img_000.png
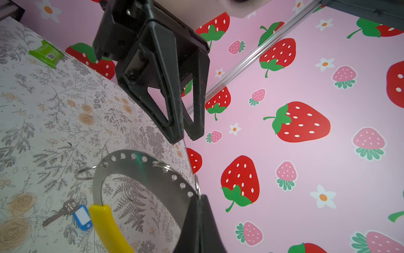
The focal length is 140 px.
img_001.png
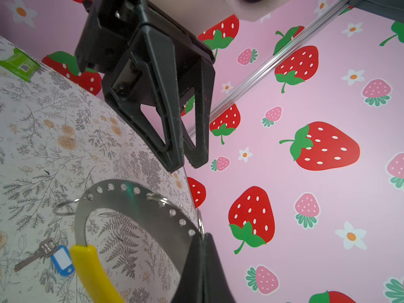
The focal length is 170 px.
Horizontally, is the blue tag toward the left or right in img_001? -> left
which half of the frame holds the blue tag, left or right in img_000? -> left
